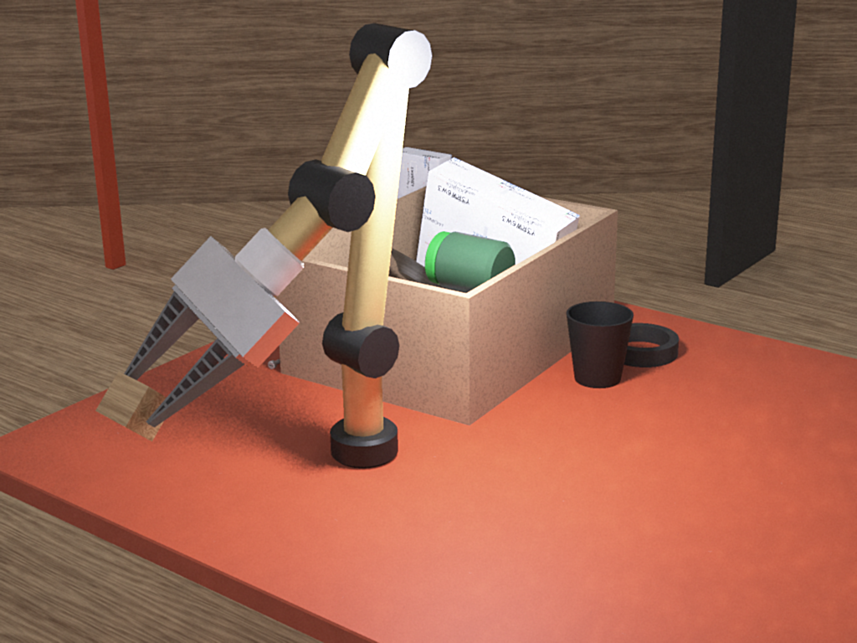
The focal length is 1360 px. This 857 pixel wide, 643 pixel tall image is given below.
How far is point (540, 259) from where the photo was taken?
1.753m

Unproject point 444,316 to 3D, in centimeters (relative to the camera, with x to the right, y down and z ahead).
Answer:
(2.0, -0.7, 164.6)

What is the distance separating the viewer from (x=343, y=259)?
1.887 m

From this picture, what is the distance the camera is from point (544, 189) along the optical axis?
15.558 ft

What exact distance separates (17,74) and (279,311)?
3.525 metres

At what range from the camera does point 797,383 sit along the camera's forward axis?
1782 millimetres

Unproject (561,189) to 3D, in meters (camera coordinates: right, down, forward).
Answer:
(0.467, -0.461, 4.744)

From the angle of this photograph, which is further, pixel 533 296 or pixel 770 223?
pixel 770 223

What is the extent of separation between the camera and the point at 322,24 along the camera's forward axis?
4.500m

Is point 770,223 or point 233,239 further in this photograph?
point 233,239

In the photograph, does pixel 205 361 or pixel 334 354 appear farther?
pixel 334 354

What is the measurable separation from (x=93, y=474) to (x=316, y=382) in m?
0.343

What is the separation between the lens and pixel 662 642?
1.263 m

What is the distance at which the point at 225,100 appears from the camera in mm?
4587

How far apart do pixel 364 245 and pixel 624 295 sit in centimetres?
241.6

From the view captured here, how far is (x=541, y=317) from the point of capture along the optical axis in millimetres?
1790

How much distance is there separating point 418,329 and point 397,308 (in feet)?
0.123
